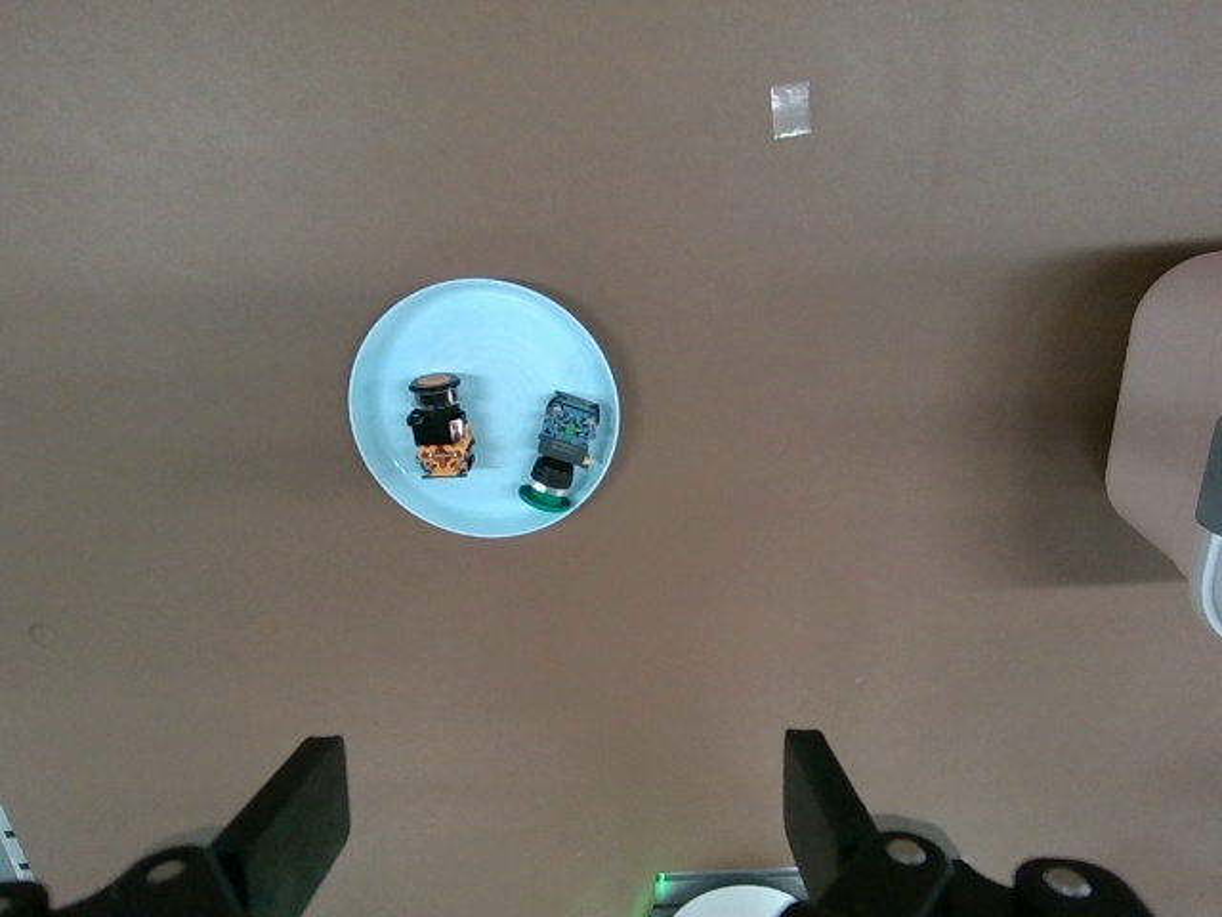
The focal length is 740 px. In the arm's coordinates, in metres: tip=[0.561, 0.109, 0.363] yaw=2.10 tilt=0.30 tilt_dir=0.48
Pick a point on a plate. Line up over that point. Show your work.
Plate: at (516, 348)
Where the gripper would land: (608, 354)
Offset right in the image ≈ -0.063 m
Offset up in the image ≈ 0.005 m
Image right, in the arm's axes = (cos(yaw), sin(yaw)) = (cos(2.10), sin(2.10)) = (-0.505, 0.863)
Image up, in the arm's axes = (-sin(yaw), cos(yaw)) = (-0.863, -0.505)
Move = offset right × image right + offset up × image up = -0.063 × (-0.505, 0.863) + 0.005 × (-0.863, -0.505) = (0.028, -0.057) m
Goal = tip + move = (0.561, 0.109) + (0.028, -0.057) = (0.589, 0.052) m
Distance to move = √(0.028² + (-0.057)²) = 0.064 m
Lined up before moving (within 0.02 m)? 0.064 ≥ 0.02, so no
